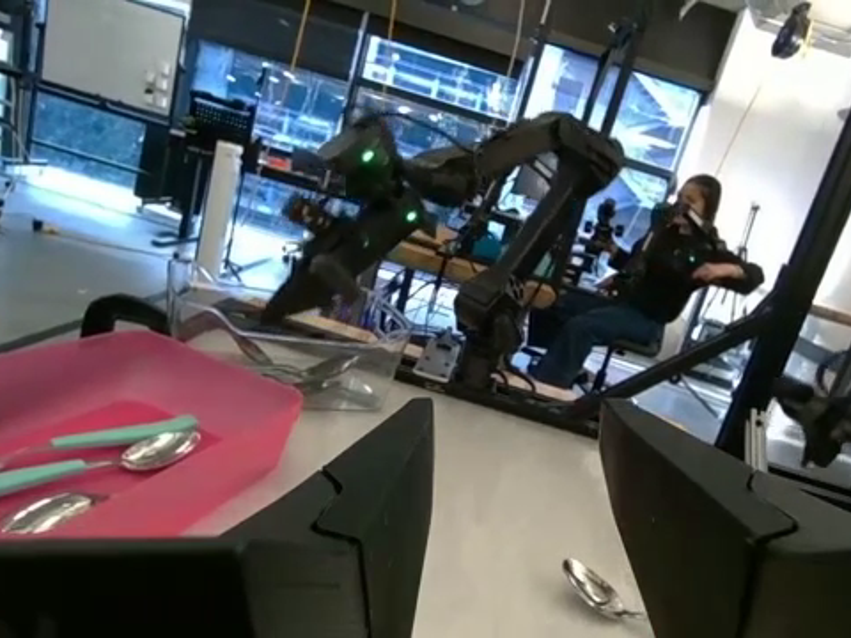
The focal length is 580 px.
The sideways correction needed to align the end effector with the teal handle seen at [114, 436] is 0.286 m left.
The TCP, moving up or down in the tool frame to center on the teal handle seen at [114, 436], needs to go 0.180 m down.
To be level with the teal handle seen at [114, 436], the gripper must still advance 0.292 m.
